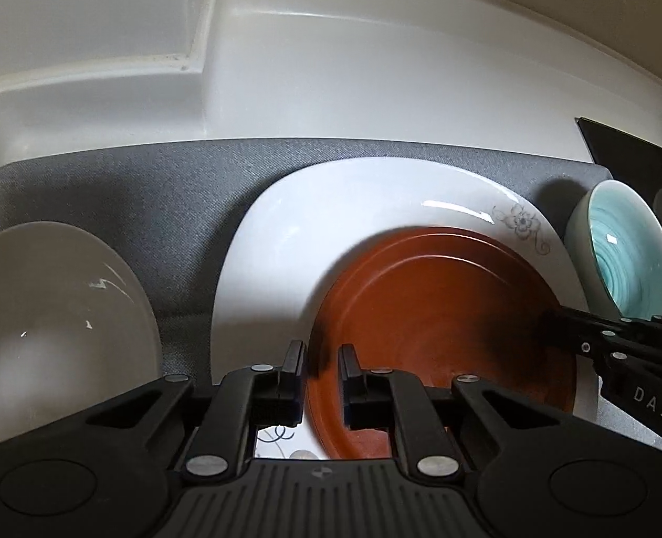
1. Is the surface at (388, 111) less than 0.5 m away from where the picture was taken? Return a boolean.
True
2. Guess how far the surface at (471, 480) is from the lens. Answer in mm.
59 mm
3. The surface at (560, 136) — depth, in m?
0.319 m
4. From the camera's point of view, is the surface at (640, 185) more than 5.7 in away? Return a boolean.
True
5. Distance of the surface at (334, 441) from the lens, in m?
0.155 m
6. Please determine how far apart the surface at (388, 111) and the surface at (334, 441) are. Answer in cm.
22.6 cm
